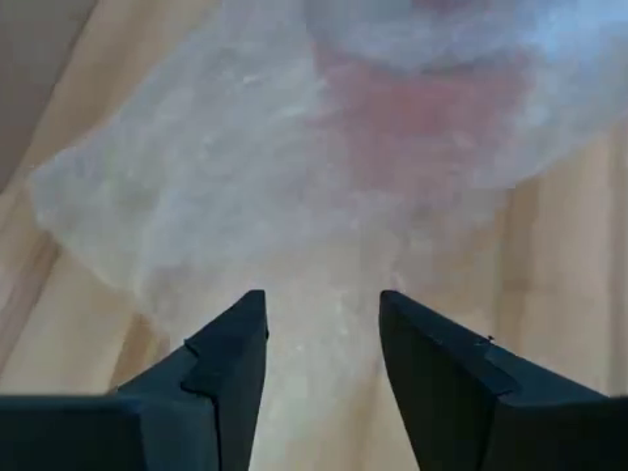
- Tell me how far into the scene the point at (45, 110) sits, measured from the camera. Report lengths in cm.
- approx. 30.6 cm
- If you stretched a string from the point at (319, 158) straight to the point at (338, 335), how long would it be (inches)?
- approx. 3.9 in
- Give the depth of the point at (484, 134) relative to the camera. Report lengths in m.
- approx. 0.229 m
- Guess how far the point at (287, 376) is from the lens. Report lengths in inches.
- approx. 7.8 in
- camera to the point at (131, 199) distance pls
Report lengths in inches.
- approx. 10.1 in
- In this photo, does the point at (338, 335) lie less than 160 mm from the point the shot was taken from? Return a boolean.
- false
